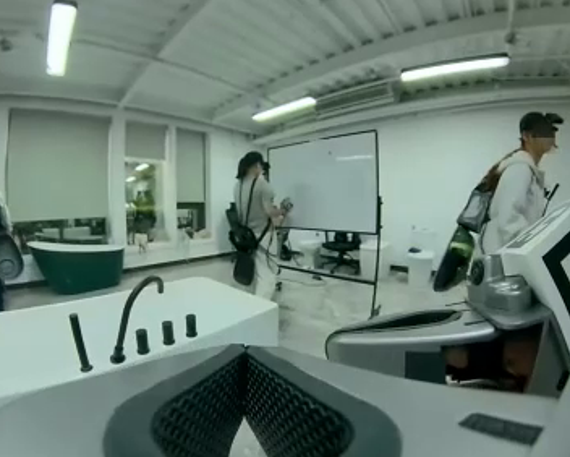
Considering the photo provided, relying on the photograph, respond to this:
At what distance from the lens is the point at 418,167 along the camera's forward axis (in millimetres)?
3755

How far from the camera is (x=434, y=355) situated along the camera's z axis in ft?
0.407

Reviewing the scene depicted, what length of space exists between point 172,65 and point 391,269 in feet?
14.192

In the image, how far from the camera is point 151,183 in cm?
380.4

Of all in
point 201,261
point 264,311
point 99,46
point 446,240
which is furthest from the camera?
point 201,261

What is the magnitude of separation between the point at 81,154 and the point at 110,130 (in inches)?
24.17

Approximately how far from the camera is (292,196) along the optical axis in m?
2.605

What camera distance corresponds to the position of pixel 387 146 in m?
4.016

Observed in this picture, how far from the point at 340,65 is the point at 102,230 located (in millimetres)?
4145

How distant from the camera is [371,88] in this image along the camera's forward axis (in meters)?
3.315

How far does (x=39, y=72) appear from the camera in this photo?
5.912 ft

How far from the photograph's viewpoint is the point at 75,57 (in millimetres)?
1829

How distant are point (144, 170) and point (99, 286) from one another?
2.087 m

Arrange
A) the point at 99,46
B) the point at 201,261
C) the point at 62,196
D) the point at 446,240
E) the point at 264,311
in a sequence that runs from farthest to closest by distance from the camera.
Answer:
the point at 201,261, the point at 446,240, the point at 62,196, the point at 99,46, the point at 264,311

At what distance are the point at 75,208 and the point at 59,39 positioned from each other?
8.168 ft

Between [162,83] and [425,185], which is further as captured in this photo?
[425,185]

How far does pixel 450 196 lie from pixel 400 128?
4.433ft

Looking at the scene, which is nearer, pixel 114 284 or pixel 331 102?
pixel 114 284

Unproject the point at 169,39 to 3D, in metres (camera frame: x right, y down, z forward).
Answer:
(-1.072, -1.898, 1.879)

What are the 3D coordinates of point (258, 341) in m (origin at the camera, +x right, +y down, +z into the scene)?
(-0.117, 0.549, 1.126)

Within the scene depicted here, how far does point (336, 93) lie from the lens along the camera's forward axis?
11.535 ft

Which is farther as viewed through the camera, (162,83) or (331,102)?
(331,102)

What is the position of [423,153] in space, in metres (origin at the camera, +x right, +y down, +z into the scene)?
(2.237, -1.177, 3.684)
